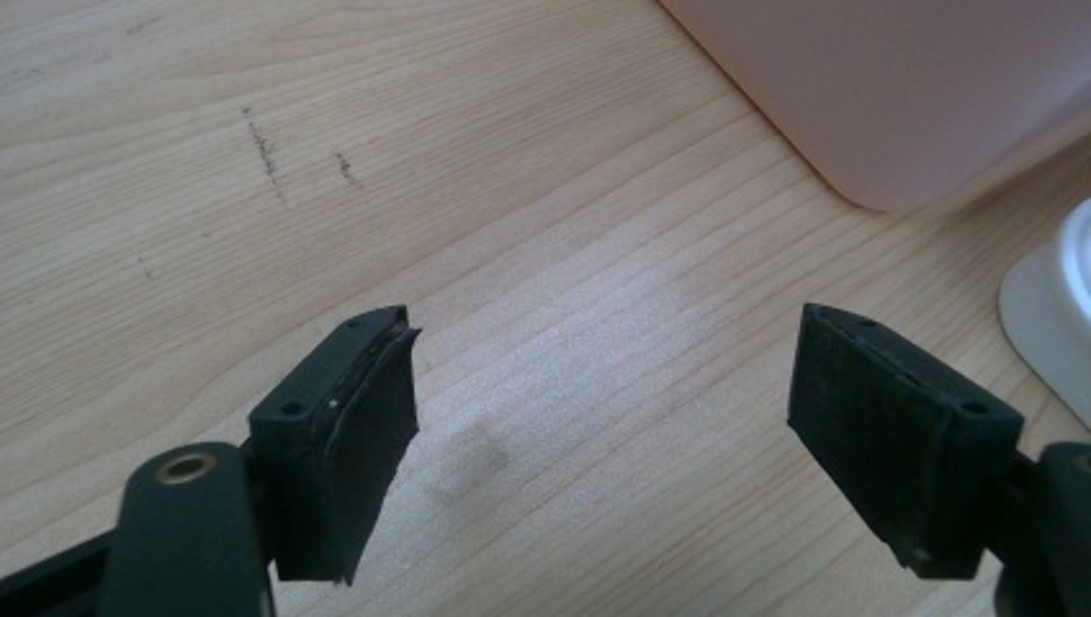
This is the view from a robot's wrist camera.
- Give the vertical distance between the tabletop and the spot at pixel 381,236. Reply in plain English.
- It's 0.0 inches up.
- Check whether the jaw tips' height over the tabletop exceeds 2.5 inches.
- No
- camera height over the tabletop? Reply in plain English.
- It's 5.8 inches up.
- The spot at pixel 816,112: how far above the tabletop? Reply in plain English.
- Its height is 0.7 inches.
